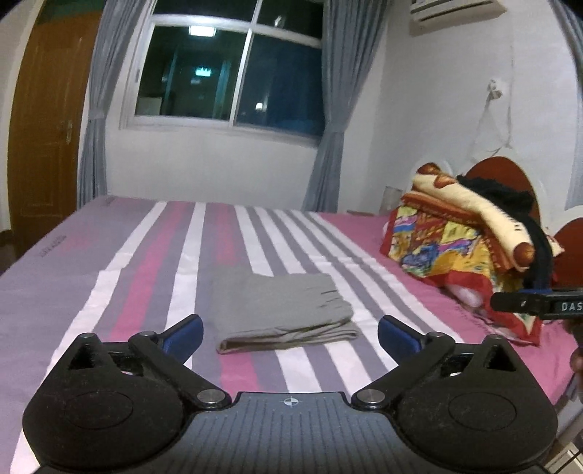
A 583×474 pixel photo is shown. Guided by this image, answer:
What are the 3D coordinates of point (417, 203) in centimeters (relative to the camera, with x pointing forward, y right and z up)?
(101.4, 51.5, 20.5)

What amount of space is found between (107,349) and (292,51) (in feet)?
7.919

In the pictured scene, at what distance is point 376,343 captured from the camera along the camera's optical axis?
53.5 centimetres

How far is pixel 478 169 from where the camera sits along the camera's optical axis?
1.153 meters

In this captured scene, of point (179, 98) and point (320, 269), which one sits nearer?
point (320, 269)

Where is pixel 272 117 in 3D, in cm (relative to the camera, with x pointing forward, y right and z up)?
(198.0, -15.3, 109.0)

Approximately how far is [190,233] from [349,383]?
729 mm

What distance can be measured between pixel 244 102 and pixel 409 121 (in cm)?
128.4

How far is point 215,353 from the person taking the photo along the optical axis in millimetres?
429

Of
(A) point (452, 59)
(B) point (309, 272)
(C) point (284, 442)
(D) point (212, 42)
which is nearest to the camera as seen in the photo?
(C) point (284, 442)

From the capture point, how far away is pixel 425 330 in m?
0.591

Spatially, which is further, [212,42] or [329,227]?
[212,42]

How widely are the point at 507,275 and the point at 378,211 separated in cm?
155.6

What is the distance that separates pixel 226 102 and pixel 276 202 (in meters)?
0.919

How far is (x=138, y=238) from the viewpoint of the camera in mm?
798

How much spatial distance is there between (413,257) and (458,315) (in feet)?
1.007

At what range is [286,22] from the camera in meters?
1.662

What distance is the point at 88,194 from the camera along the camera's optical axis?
1.522 metres

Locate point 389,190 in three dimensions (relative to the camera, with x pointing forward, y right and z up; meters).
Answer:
(1.853, 0.714, 0.458)

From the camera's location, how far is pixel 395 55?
1.808 m

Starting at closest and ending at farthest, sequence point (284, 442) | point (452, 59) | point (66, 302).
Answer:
point (284, 442) < point (66, 302) < point (452, 59)

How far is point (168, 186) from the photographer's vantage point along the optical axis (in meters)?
1.858

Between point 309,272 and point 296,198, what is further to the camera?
point 296,198
